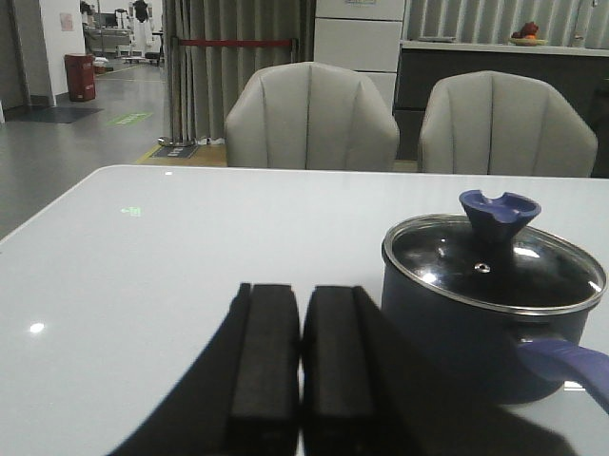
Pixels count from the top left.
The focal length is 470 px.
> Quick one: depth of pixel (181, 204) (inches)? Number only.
28.3
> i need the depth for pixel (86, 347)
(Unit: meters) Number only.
0.400
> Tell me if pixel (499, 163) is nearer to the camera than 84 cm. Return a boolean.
false
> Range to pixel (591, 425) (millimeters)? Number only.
340
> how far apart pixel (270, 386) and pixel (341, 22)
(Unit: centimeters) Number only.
316.4
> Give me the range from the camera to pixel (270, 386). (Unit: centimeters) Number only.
7.9
